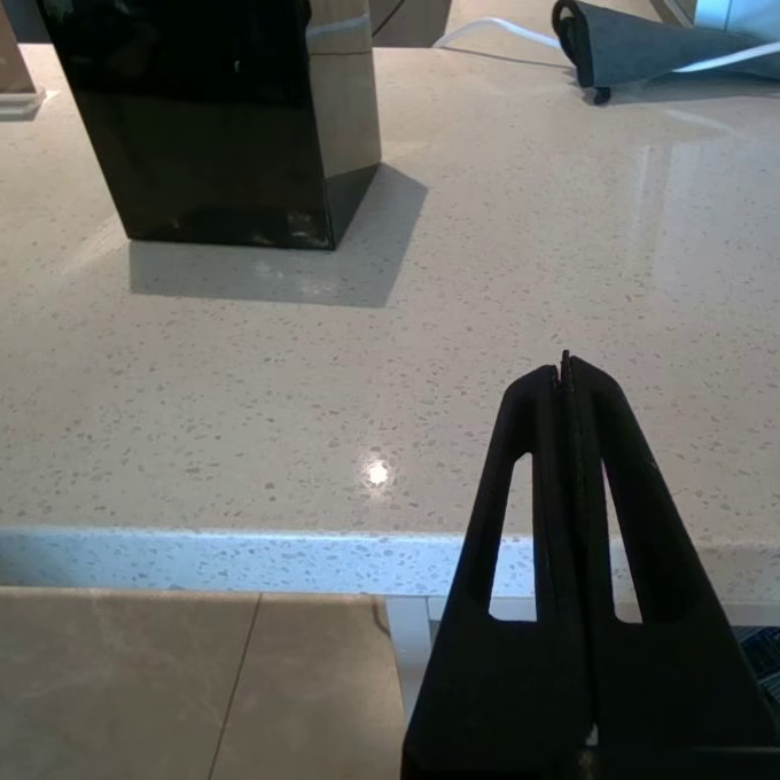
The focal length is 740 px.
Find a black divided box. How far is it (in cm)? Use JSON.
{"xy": [219, 84], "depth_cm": 35.8}
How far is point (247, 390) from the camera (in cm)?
32.6
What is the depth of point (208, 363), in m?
0.341
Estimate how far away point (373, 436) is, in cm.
30.5
